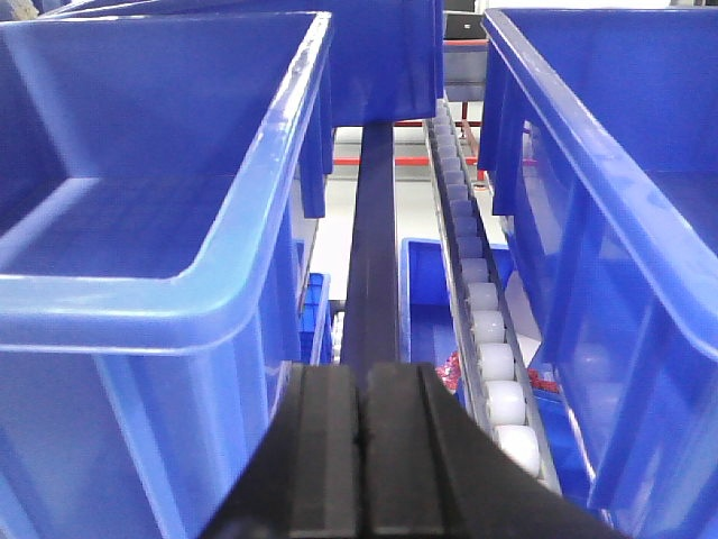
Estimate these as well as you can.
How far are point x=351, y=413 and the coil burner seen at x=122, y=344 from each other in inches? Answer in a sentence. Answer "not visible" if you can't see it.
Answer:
not visible
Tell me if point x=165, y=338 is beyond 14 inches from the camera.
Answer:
no
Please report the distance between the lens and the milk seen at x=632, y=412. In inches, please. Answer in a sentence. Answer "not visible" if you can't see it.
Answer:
not visible
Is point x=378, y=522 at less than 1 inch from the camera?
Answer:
no
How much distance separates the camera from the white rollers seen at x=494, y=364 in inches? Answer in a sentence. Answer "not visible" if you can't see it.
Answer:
The camera is 15.5 inches from the white rollers seen at x=494, y=364.
